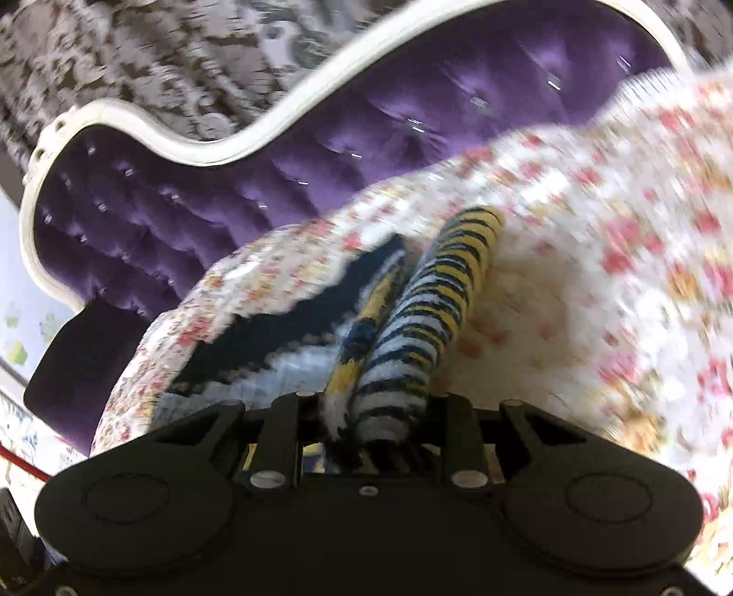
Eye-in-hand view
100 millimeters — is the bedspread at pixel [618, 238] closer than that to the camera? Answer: Nope
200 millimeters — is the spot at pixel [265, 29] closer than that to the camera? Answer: Nope
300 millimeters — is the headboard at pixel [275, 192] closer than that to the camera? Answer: Nope
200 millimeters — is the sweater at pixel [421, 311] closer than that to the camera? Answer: Yep
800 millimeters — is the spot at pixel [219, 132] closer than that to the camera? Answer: Yep
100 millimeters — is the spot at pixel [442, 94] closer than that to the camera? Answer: Nope
